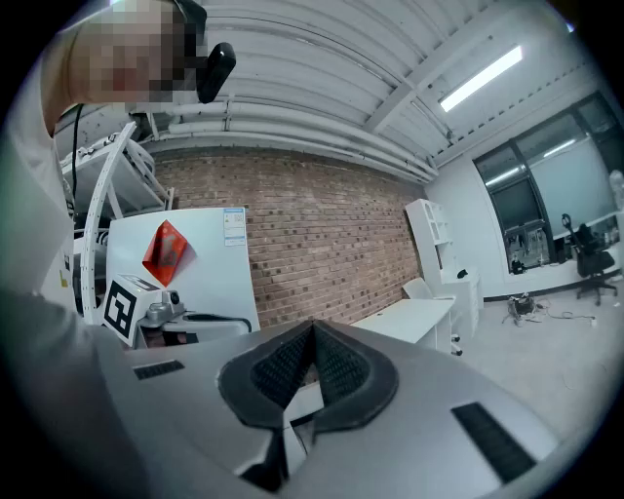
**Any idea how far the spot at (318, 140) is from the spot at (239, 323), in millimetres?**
Roughly 1700 mm.

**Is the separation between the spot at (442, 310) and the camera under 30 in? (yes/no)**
No.

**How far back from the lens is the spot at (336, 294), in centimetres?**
Roughly 122.7 cm.

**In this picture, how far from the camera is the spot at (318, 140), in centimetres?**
Roughly 134.6 cm.

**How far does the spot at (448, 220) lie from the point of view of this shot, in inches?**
Roughly 85.2 in.

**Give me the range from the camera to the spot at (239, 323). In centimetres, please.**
Roughly 16.0 cm.

